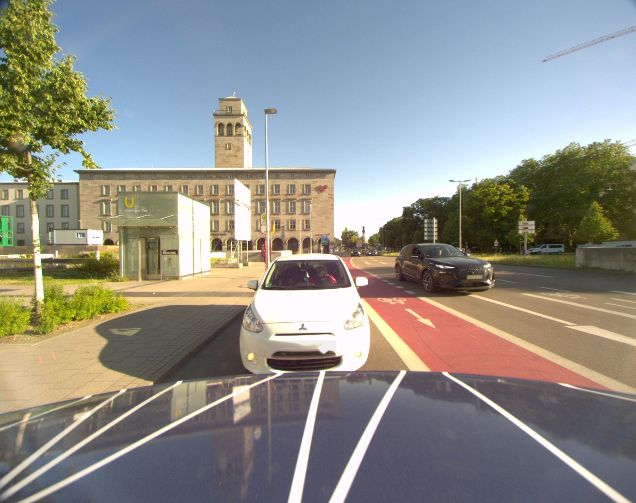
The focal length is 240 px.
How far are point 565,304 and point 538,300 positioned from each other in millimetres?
578

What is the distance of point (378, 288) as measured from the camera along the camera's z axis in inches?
381

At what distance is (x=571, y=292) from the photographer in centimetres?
769

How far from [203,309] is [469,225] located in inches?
2312

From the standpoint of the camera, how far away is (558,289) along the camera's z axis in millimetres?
8214

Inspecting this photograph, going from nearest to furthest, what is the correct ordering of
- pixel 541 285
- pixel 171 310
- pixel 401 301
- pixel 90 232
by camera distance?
1. pixel 171 310
2. pixel 401 301
3. pixel 541 285
4. pixel 90 232

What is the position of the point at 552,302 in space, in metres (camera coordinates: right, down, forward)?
(6.59, 1.41, 6.55)

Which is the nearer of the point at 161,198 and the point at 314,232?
the point at 161,198

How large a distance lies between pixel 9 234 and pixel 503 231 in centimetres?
10829

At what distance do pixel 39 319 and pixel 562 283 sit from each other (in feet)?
53.2

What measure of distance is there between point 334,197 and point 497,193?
35.8 metres

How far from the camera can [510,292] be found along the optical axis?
315 inches

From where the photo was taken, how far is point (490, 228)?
53508 millimetres

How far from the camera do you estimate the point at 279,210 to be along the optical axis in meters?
61.9

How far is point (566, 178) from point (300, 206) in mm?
61025

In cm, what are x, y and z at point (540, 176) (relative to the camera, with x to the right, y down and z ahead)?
(5520, -1868, 5787)

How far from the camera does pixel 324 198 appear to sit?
55944 mm

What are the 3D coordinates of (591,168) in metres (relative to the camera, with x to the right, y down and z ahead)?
(63.81, -19.27, 54.11)

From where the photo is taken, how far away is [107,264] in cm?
1431

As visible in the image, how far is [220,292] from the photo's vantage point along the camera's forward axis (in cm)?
894

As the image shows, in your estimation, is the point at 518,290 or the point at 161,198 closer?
the point at 518,290

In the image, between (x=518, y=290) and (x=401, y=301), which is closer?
(x=401, y=301)

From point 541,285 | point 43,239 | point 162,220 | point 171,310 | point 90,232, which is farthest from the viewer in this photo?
point 43,239
